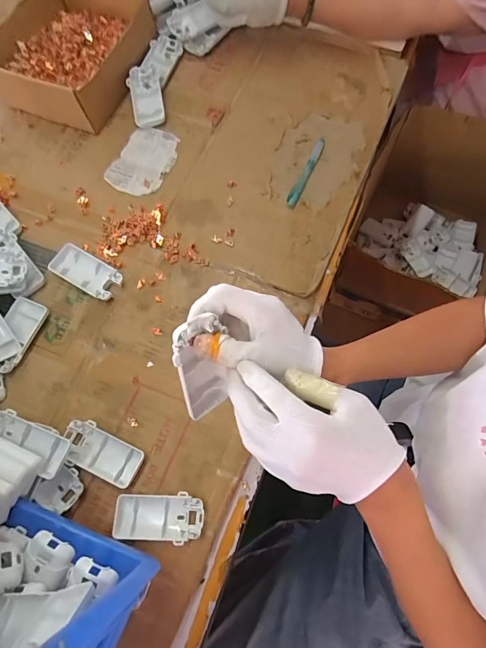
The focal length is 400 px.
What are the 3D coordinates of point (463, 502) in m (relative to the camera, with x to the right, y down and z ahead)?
(0.182, 0.148, 0.309)

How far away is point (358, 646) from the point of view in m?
0.45

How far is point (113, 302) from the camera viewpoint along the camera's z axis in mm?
537

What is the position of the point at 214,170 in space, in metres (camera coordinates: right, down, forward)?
(-0.038, -0.211, 0.598)

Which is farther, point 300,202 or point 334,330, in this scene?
point 334,330

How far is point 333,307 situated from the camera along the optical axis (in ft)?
3.06

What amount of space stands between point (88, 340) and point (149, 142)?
310 millimetres

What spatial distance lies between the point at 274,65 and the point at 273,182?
8.59 inches

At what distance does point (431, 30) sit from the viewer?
0.63 metres

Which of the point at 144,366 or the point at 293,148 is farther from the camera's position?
the point at 293,148

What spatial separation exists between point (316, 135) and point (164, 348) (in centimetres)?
38.4

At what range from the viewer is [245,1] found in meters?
0.61

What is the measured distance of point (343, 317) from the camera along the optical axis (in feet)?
3.04

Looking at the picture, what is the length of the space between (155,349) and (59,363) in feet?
0.39

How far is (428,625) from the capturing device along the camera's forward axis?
311 millimetres

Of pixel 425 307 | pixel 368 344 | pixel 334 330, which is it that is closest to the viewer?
pixel 368 344

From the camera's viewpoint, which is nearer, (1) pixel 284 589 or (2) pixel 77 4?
(1) pixel 284 589

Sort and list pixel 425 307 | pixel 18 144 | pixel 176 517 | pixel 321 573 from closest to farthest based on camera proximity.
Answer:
1. pixel 176 517
2. pixel 321 573
3. pixel 18 144
4. pixel 425 307

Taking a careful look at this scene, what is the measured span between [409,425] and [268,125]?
1.559 feet

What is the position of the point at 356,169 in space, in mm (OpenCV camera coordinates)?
(162, -214, 586)

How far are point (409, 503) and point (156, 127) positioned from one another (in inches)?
23.66

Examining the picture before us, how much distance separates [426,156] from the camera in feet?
2.76

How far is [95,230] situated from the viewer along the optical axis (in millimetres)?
578
